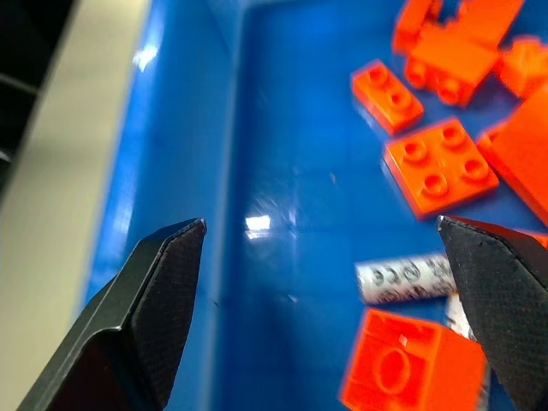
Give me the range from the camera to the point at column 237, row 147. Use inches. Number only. 6.1
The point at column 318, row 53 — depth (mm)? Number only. 168
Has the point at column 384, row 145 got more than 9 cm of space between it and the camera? Yes.
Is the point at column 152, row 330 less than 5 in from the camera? Yes.
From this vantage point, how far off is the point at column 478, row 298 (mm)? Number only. 81
